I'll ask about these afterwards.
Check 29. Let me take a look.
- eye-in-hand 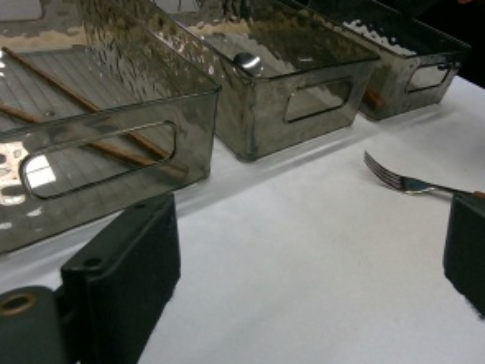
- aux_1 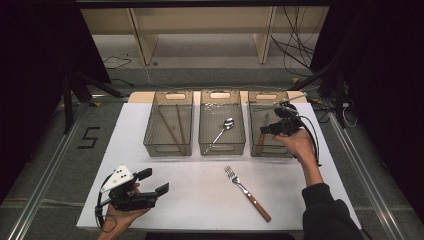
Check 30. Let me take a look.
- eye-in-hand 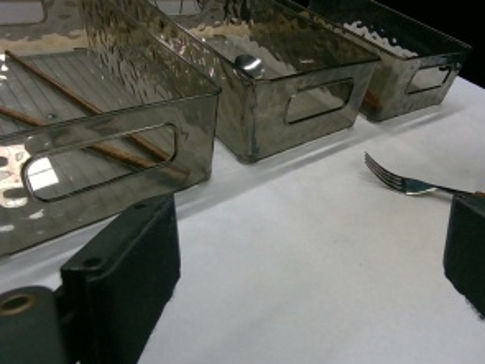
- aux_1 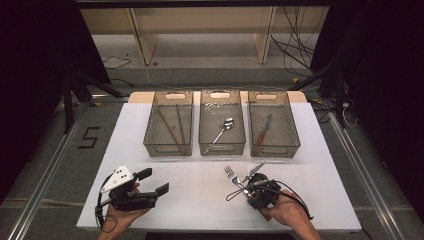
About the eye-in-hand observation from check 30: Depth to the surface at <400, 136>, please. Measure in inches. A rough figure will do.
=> The depth of the surface at <400, 136> is 15 inches.
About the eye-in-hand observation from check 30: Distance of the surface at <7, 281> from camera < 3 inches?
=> No
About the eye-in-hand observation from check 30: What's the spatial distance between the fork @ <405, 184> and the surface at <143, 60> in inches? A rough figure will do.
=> From the fork @ <405, 184> to the surface at <143, 60> it is 10 inches.
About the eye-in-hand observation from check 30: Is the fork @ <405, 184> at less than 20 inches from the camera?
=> Yes
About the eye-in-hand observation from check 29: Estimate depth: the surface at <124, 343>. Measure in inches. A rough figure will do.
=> From the lens, the surface at <124, 343> is about 3 inches away.
